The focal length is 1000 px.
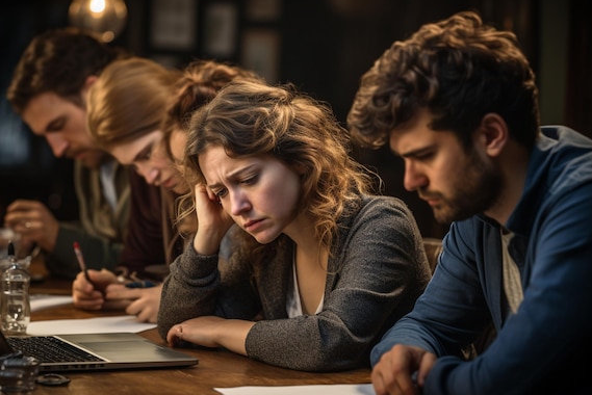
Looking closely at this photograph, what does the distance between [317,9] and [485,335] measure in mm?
4816

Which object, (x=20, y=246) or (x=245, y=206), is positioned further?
(x=20, y=246)

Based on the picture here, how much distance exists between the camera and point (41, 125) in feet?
13.2

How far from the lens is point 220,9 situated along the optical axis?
6867 mm

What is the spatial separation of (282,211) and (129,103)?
117 cm

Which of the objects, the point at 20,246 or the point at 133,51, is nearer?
the point at 20,246

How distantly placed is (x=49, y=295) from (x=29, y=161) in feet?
14.2

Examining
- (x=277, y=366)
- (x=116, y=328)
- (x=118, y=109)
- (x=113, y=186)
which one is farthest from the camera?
(x=113, y=186)

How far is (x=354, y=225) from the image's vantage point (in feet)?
6.99

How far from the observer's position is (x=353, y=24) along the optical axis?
269 inches

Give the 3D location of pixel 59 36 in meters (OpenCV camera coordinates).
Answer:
(-0.95, -0.64, 4.01)

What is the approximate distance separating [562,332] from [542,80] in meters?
3.94

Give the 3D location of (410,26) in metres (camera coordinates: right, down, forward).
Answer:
(0.77, -1.15, 6.69)

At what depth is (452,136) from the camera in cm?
159

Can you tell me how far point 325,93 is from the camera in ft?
22.3

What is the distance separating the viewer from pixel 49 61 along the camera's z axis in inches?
156

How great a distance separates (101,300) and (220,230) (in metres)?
0.64

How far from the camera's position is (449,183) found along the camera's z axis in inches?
62.9

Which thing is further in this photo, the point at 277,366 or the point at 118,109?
the point at 118,109

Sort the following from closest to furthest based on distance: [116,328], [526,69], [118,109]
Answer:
[526,69] < [116,328] < [118,109]

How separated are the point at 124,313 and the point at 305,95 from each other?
0.87 m

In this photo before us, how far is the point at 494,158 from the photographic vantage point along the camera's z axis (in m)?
1.61

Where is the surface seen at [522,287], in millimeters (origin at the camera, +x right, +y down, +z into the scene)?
(386, 153, 1700)
